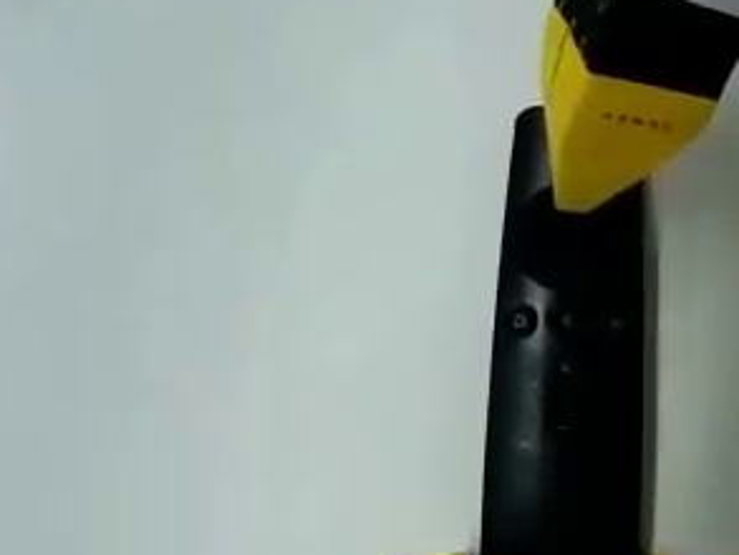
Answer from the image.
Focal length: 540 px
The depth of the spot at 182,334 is 17.5cm.
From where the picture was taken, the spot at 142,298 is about 18.6cm away.
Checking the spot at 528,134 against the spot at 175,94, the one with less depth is the spot at 528,134.
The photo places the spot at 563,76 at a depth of 9.6cm.
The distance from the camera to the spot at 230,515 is 14.9cm.
